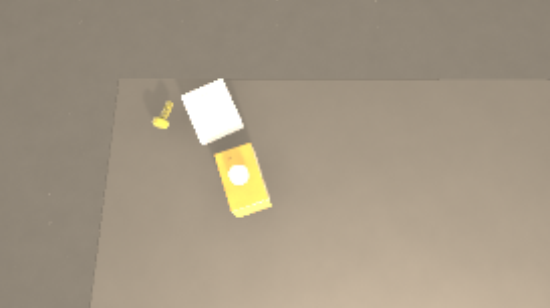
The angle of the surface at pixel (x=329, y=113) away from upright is 90°.
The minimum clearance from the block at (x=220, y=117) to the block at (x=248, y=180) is 38 mm.
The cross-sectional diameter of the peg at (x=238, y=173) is 27 mm.
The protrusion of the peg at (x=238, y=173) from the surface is 11 mm.
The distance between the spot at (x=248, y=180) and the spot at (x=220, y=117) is 125 mm.
